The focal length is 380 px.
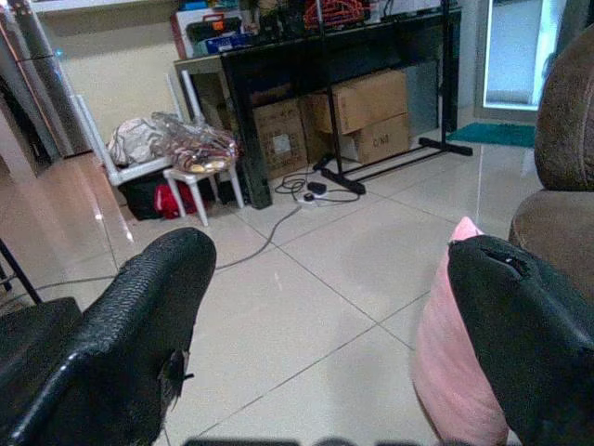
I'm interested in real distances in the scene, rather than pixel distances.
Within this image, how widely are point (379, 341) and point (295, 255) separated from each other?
0.502m

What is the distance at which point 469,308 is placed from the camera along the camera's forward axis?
0.315ft

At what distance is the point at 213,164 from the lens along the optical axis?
1.592m

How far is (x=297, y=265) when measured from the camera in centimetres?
130.8

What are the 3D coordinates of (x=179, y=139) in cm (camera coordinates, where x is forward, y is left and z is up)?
(156.9, 50.9, 33.7)

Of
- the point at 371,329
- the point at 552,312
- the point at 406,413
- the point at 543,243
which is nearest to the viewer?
the point at 552,312

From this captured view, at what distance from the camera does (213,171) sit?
5.237ft

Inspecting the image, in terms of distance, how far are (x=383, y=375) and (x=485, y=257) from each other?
0.863 metres

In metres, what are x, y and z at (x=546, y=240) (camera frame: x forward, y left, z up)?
(0.586, -0.377, -0.029)

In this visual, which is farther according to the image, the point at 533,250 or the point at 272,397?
the point at 272,397

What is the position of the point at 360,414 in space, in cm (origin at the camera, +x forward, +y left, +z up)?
(78.8, -12.1, -40.4)

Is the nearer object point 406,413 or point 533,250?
point 533,250

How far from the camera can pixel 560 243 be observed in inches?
22.12

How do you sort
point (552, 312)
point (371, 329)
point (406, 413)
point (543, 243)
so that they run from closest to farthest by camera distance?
point (552, 312)
point (543, 243)
point (406, 413)
point (371, 329)

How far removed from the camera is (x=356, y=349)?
3.081ft

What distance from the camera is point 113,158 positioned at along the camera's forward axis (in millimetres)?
1804

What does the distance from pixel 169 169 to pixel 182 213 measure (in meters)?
0.227

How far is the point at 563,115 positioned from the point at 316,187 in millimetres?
1124

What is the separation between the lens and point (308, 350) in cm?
96.4

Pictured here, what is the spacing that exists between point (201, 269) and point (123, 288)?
0.027 m

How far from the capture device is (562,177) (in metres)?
0.689

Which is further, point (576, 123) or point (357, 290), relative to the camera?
point (357, 290)

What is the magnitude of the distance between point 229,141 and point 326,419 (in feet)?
3.884
